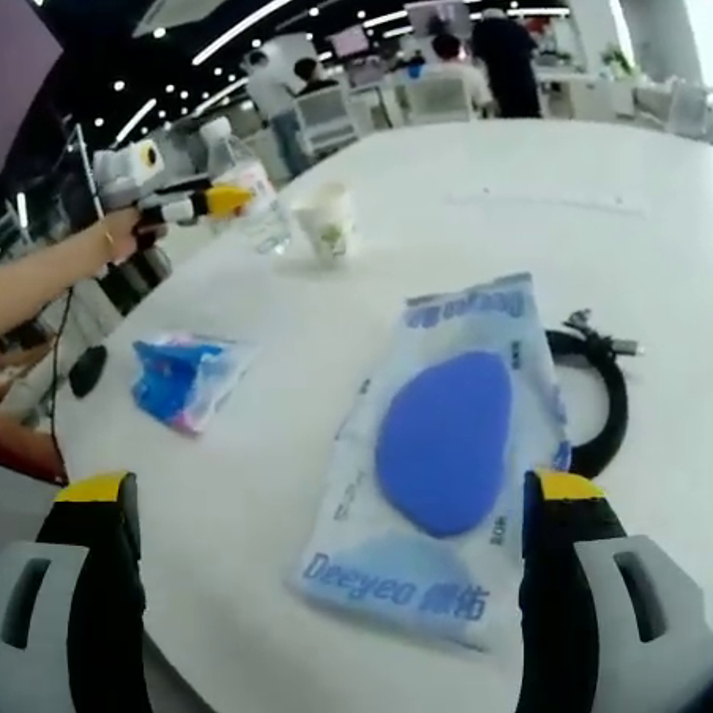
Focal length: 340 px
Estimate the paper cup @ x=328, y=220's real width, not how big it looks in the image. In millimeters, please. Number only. 57
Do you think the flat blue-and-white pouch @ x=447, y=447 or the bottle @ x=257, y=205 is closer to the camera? flat blue-and-white pouch
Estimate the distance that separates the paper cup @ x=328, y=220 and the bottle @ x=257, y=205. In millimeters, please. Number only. 79
